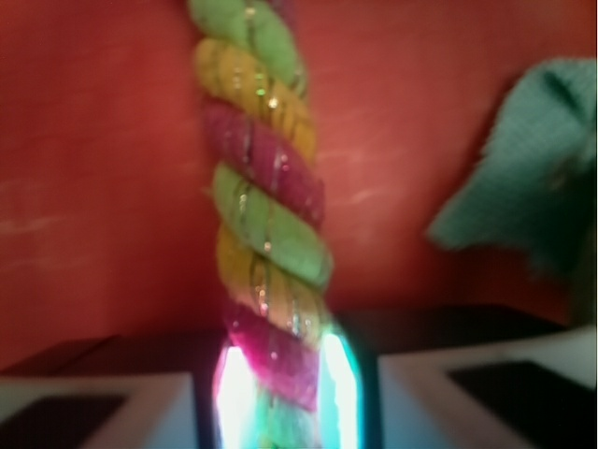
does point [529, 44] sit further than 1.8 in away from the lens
Yes

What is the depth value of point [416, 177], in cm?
Roughly 6.4 cm

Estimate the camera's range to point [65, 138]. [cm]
Roughly 5.9 cm

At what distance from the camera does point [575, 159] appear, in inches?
Roughly 2.3 in

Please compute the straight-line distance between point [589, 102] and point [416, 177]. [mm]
Roughly 40 mm

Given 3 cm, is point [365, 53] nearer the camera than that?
No

